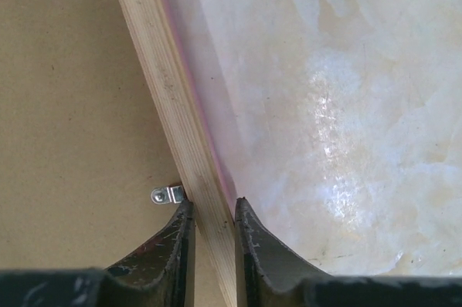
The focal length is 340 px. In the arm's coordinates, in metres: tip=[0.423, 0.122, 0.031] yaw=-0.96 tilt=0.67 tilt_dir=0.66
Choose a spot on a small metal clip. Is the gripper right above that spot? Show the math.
Small metal clip: at (165, 195)
Spot straight below the gripper: (217, 205)
Gap right in the image: about -0.025 m
Gap up in the image: about 0.002 m
Image right, in the arm's axes = (cos(yaw), sin(yaw)) = (cos(-0.96), sin(-0.96)) = (0.574, -0.819)
Image up, in the arm's axes = (-sin(yaw), cos(yaw)) = (0.819, 0.574)
Move = gap right * image right + gap up * image up = -0.025 * (0.574, -0.819) + 0.002 * (0.819, 0.574) = (-0.013, 0.022) m
Goal = tip + move = (0.423, 0.122) + (-0.013, 0.022) = (0.410, 0.144) m
Length of the move = sqrt((-0.013)^2 + 0.022^2) = 0.026 m
Lined up (within 0.02 m)? 0.026 >= 0.02, so no
